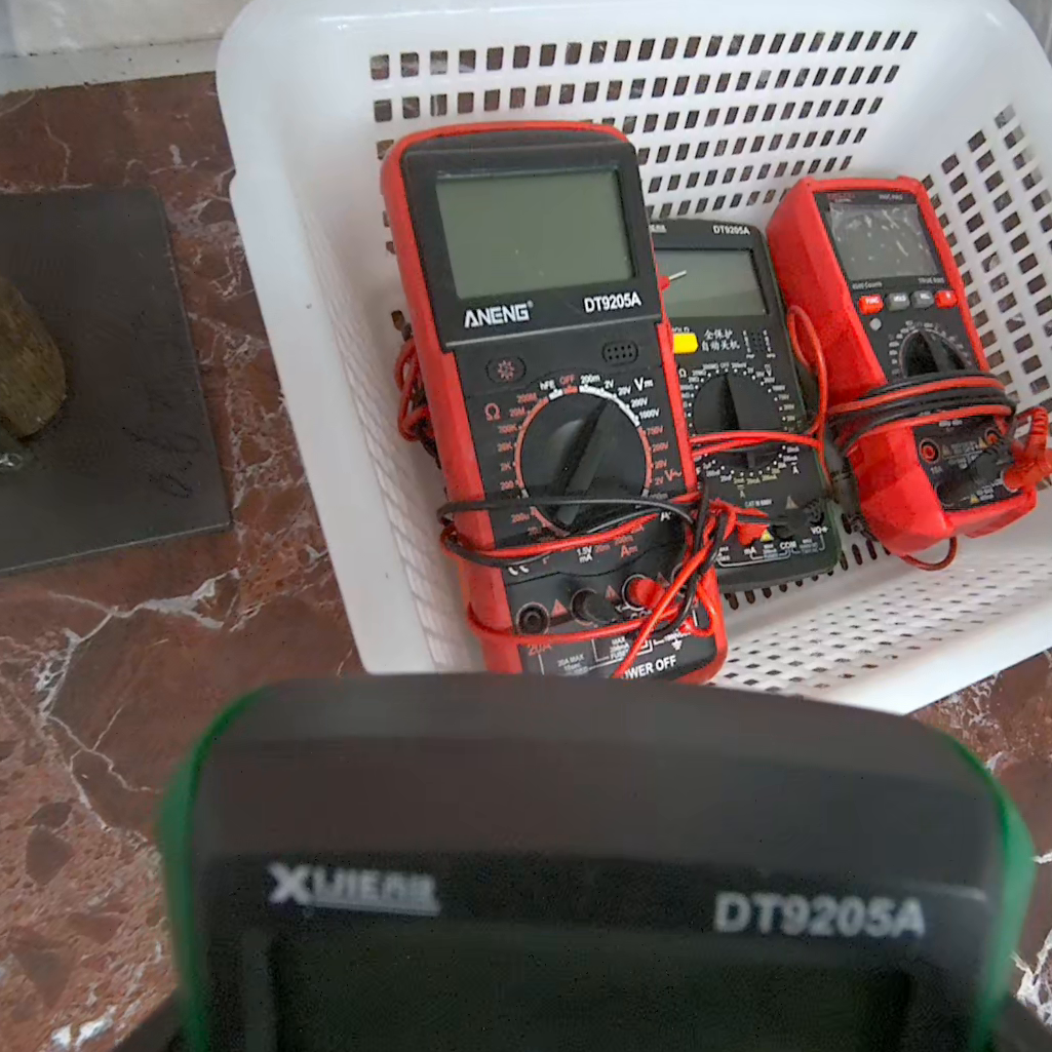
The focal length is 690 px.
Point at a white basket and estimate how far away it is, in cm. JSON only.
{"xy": [791, 80], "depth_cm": 30.6}
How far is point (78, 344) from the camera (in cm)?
27.5
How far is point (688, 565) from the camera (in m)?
0.23
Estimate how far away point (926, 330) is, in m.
0.32
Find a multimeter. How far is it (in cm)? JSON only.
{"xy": [573, 526], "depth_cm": 22.7}
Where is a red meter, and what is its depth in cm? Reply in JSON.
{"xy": [949, 457], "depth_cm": 31.0}
